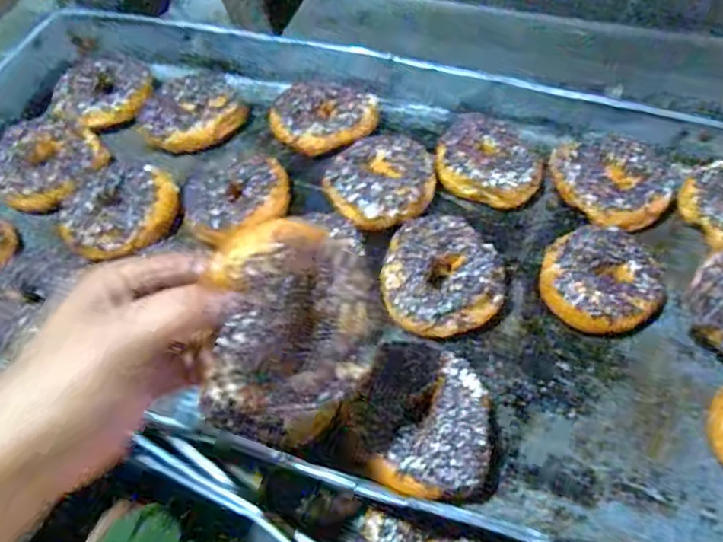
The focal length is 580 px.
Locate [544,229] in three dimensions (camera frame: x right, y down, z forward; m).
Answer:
(0.165, -0.038, 0.510)

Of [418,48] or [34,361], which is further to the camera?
[418,48]

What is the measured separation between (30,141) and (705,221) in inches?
24.62

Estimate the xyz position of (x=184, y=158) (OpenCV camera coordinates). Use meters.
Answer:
(-0.175, -0.114, 0.589)

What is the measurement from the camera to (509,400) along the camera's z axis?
426 millimetres

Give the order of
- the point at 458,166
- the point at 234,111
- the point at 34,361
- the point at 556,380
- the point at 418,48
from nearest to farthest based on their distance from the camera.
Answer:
the point at 34,361 → the point at 556,380 → the point at 458,166 → the point at 234,111 → the point at 418,48

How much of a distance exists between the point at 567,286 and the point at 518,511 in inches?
6.58

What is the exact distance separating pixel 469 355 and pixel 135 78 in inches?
17.79

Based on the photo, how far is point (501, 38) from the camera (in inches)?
57.80

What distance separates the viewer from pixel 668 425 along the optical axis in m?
0.42

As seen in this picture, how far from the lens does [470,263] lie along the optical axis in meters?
0.46

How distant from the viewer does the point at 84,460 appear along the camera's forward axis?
0.887 ft

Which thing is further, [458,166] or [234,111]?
[234,111]

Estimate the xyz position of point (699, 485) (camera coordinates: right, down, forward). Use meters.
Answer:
(0.231, 0.145, 0.394)

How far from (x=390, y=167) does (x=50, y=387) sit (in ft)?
1.10

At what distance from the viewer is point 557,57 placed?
1452mm

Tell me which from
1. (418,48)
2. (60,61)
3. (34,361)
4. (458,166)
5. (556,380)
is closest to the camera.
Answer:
(34,361)

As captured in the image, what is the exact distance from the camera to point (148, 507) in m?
0.61

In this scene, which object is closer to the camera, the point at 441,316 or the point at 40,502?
the point at 40,502

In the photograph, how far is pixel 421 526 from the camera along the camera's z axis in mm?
421

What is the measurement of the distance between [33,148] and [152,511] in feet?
1.22

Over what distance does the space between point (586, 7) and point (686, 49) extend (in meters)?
0.26

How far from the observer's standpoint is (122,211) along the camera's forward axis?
1.694 ft
